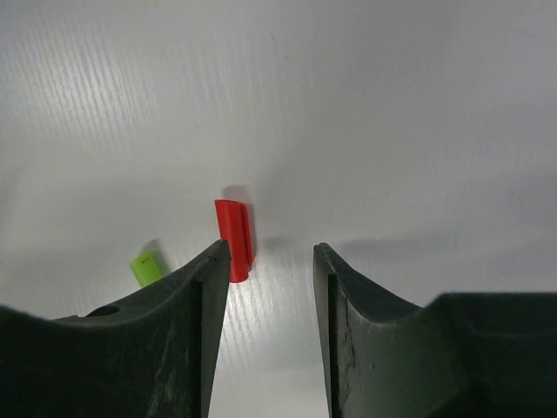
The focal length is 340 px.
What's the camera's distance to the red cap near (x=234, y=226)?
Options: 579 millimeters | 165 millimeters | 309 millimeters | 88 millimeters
165 millimeters
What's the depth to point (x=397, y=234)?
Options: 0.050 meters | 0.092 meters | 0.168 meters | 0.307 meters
0.168 meters
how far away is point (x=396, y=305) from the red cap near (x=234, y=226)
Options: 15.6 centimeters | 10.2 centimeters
10.2 centimeters
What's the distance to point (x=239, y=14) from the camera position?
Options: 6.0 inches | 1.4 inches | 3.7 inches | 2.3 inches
6.0 inches
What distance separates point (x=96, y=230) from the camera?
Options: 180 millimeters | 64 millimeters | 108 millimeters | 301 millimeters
180 millimeters
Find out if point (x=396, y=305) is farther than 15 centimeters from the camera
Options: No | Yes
No
